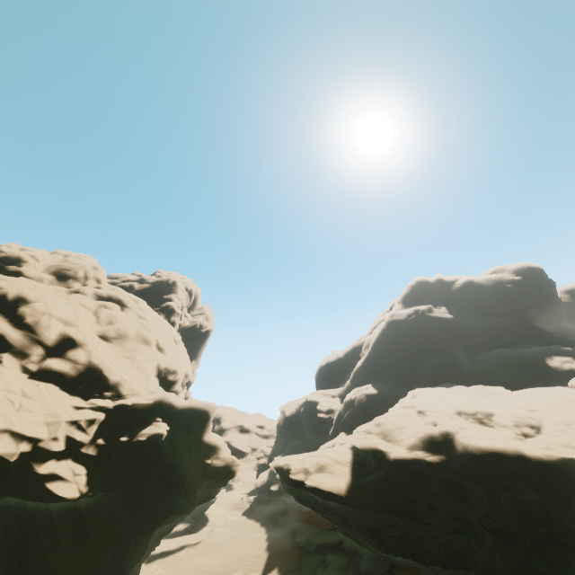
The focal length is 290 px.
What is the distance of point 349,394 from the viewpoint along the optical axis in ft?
187

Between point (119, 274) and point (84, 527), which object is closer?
point (84, 527)

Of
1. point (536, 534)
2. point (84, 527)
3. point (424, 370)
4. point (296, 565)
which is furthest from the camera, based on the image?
point (424, 370)

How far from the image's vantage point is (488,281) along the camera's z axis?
70.7m

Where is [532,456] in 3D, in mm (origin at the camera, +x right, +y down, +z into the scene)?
(18109, 12527, 21266)

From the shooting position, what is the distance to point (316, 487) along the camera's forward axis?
25.6m

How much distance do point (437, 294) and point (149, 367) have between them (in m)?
68.4

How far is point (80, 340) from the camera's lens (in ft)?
79.3

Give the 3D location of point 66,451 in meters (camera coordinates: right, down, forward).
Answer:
(-12.75, 9.44, 16.55)

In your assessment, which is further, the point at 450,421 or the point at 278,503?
the point at 278,503

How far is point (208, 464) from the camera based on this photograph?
20344 millimetres

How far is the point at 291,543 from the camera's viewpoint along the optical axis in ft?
136

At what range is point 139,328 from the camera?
97.2ft

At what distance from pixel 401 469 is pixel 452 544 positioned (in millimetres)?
6650

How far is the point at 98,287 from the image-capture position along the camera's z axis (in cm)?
3634

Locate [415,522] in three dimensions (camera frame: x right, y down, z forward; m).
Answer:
(10.70, 19.64, 24.03)

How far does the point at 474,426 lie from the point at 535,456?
5.31m

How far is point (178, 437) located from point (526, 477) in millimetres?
25330

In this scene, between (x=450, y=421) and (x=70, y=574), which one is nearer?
(x=70, y=574)

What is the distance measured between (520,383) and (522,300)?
24.6 m

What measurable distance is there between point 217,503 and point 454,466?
180 ft

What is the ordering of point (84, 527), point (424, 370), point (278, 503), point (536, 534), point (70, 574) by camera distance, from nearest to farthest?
point (70, 574) → point (84, 527) → point (536, 534) → point (278, 503) → point (424, 370)

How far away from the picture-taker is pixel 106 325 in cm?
2791
